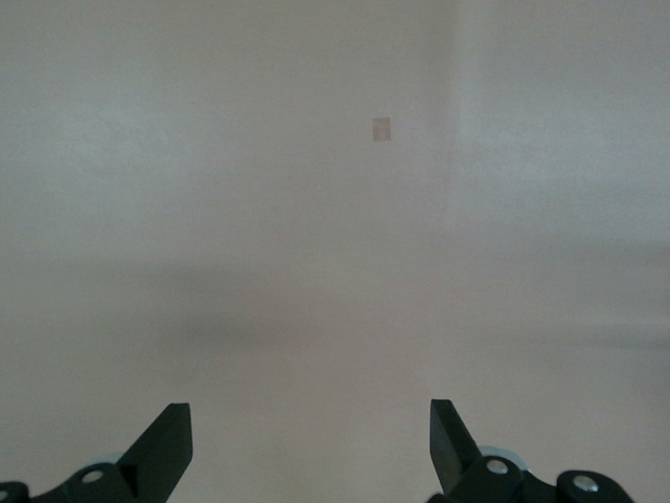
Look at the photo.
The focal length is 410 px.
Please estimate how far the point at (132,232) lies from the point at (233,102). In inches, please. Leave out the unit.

8.9

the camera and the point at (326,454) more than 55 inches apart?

No

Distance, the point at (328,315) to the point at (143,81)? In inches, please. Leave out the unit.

15.7

